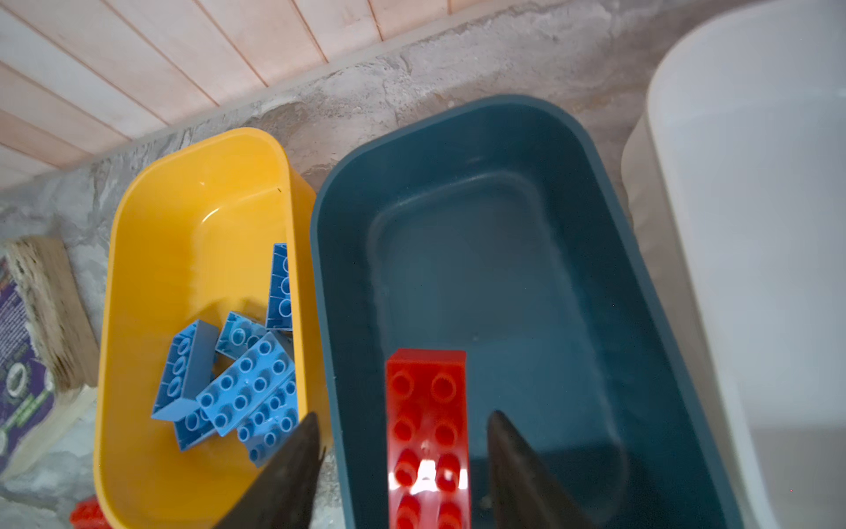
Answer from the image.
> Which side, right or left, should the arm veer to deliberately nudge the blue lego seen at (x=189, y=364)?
left
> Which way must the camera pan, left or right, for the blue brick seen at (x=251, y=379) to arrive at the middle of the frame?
left
